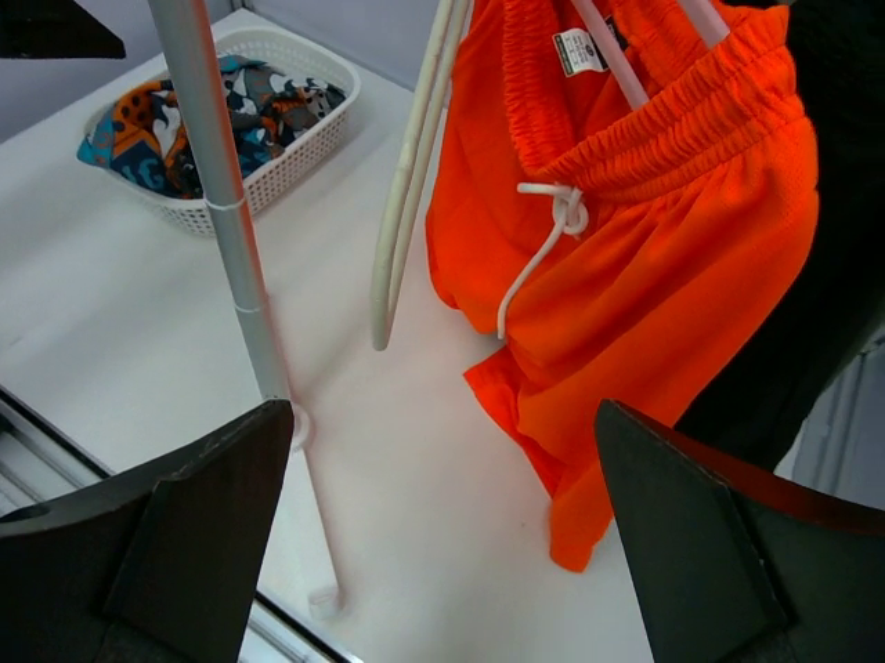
Query: Tell me how far the end effector's fingertips are from the orange shorts located at (699,180). [mm]
Result: 178 millimeters
Query: left or right of the jaws: the waistband located at (726,95)
Result: Right
Query: What's the z-distance of the waistband located at (726,95) from the camera in mm?
Result: 220 millimeters
